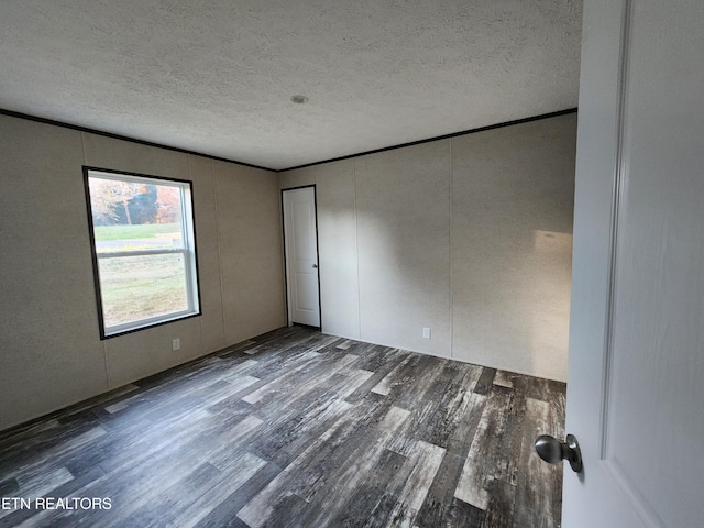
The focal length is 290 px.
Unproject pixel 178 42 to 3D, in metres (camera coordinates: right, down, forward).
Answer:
(-0.91, -1.16, 1.52)

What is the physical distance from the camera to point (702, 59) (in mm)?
308

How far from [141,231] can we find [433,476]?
3401 mm

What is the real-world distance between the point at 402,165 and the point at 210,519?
3328 mm

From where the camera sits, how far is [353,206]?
12.3 feet

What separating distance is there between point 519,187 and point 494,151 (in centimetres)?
43

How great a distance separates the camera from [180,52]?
1.60m

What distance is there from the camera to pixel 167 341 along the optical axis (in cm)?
322

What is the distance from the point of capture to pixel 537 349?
277 centimetres

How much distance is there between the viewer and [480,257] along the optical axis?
2.97 meters

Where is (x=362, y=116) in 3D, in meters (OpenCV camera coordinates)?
(0.09, -1.26, 2.49)

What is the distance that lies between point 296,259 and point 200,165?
1793 millimetres

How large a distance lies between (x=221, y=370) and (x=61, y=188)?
2.20 meters

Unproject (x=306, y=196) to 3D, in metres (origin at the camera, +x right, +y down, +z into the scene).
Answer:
(-0.67, -0.99, 4.25)

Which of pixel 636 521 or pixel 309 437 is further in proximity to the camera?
pixel 309 437

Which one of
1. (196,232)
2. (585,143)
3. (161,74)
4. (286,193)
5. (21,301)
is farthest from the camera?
(286,193)

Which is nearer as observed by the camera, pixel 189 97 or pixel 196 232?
pixel 189 97

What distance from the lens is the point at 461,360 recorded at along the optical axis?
317cm

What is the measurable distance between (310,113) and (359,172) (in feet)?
4.35

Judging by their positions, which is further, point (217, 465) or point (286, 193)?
point (286, 193)

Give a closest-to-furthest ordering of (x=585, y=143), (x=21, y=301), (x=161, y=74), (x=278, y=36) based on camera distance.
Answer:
(x=585, y=143) → (x=278, y=36) → (x=161, y=74) → (x=21, y=301)

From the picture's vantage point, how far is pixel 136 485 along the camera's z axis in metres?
1.72

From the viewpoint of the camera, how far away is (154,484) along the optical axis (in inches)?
68.0
